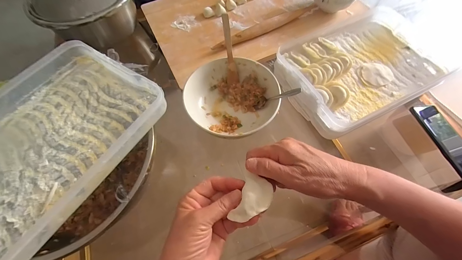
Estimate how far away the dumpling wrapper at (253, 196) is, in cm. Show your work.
Endpoints: (260, 176), (240, 223)
Physical span ≈ 5.7 cm
Apparent span = √((260 − 240)² + (223 − 176)²) = 51 px
Focal length ≈ 200 px
Depth = focal length × physical span ÷ apparent span = 200 × 5.7 ÷ 51 = 22.4 cm
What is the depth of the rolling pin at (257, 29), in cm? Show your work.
Endpoints: (211, 49), (315, 4)
Physical span ≈ 29.2 cm
Apparent span = √((315 − 211)² + (49 − 4)²) = 113 px
Depth = focal length × physical span ÷ apparent span = 200 × 29.2 ÷ 113 = 51.7 cm
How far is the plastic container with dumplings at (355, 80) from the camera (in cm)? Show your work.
Endpoints: (294, 108), (434, 39)
Physical span ≈ 34.2 cm
Apparent span = √((434 − 294)² + (108 − 39)²) = 156 px
Depth = focal length × physical span ÷ apparent span = 200 × 34.2 ÷ 156 = 43.8 cm
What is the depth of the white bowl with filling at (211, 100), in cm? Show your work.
Endpoints: (182, 99), (281, 99)
Physical span ≈ 19.9 cm
Apparent span = 281 − 182 = 99 px
Depth = focal length × physical span ÷ apparent span = 200 × 19.9 ÷ 99 = 40.2 cm
